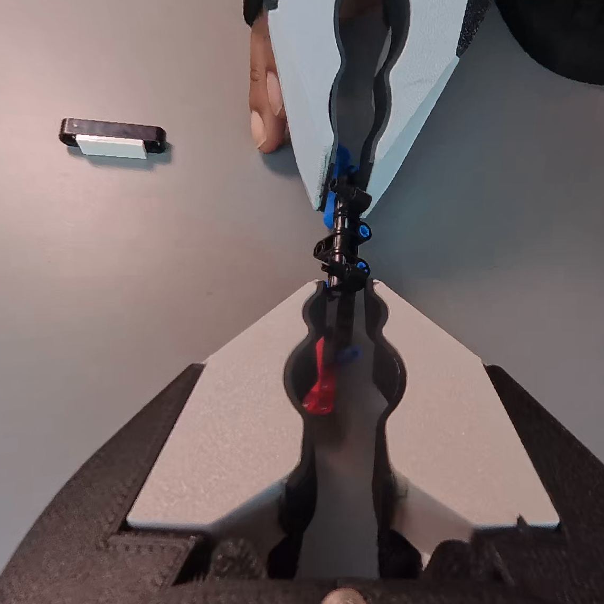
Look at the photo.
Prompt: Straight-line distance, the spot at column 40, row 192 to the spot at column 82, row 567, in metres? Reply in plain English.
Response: The spot at column 82, row 567 lies at a distance from the spot at column 40, row 192 of about 0.159 m.

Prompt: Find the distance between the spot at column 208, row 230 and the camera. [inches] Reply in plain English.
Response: The z-distance from the camera to the spot at column 208, row 230 is 7.1 in.

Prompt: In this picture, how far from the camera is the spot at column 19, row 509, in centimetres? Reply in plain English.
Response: In this image, the depth of the spot at column 19, row 509 is roughly 13.6 cm.

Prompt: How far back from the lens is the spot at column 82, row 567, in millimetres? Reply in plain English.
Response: The camera sees the spot at column 82, row 567 at a depth of 60 mm.

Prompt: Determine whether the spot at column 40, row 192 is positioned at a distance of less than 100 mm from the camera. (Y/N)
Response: N

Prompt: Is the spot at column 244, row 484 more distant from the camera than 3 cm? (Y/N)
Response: Y

